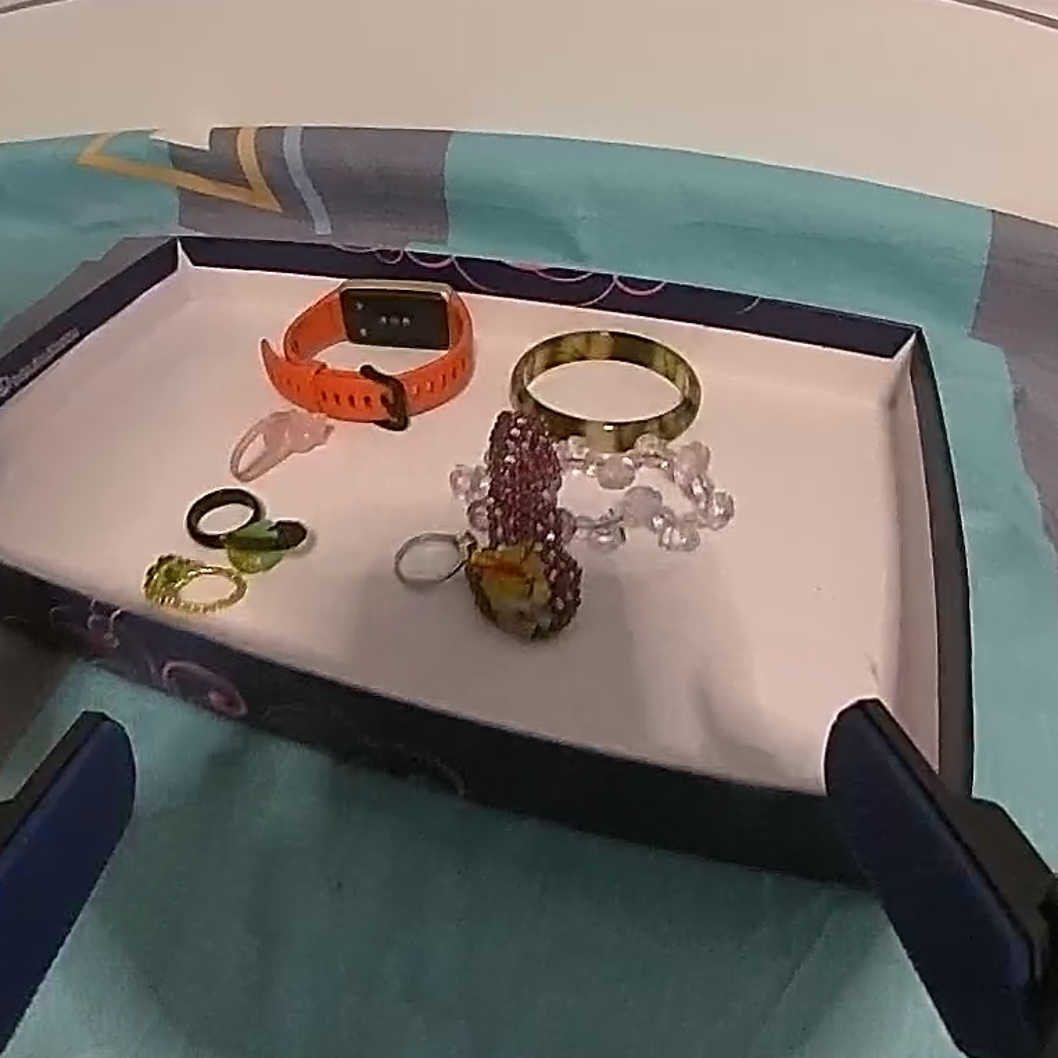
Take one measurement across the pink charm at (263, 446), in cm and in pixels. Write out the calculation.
Actual span ~ 3.2 cm
Edge pixels: (230, 464), (319, 416)
Span in the image = sqrt((319 - 230)**2 + (464 - 416)**2) = 101 px
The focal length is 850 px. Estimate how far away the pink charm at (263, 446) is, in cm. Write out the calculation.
Depth = focal length * actual span / span in the image = 850 * 3.2 / 101 = 26.9 cm
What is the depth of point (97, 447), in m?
0.269
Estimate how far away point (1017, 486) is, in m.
0.235
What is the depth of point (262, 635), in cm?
20.5
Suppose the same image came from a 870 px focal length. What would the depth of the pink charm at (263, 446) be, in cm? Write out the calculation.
Depth = focal length * actual span / span in the image = 870 * 3.2 / 101 = 27.6 cm
